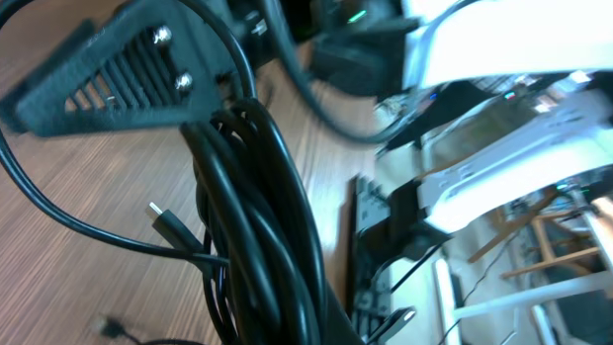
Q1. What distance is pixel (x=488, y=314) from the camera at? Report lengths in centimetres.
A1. Looks like 188.5 centimetres.

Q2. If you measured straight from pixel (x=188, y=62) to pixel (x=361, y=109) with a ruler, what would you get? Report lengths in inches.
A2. Approximately 25.2 inches.

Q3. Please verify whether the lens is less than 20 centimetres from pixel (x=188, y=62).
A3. Yes.

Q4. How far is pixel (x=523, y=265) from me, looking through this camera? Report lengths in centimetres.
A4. About 237.2 centimetres from the camera.

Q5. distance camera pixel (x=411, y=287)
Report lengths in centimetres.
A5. It's roughly 169.3 centimetres from the lens.

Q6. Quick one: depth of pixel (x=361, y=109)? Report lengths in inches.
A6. 29.8 inches.

